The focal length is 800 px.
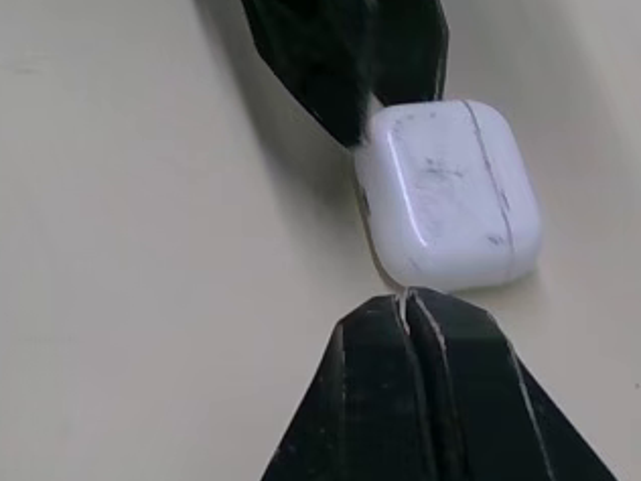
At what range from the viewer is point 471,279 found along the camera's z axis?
201 mm

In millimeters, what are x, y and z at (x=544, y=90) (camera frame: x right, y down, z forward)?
(74, -49, 258)

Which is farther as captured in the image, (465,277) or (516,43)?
(516,43)

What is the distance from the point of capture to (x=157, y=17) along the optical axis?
235mm

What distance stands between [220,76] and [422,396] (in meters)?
0.174

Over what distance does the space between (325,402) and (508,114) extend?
0.193 metres

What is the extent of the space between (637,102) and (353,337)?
22.2 cm

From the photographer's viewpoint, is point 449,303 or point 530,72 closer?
point 449,303

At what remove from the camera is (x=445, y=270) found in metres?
0.196

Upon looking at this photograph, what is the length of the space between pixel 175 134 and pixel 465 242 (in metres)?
0.084

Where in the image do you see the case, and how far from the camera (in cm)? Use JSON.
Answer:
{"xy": [447, 191], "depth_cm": 20.1}

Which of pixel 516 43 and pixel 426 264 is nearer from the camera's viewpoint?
pixel 426 264

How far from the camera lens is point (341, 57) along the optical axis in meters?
0.184

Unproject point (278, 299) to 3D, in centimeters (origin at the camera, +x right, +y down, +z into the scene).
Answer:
(-1.1, 1.5, 20.3)

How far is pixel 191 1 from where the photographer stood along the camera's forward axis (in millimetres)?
240

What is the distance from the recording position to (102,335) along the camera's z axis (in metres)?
0.189

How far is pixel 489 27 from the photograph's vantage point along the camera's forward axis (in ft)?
0.872

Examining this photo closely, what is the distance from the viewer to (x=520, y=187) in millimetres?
207
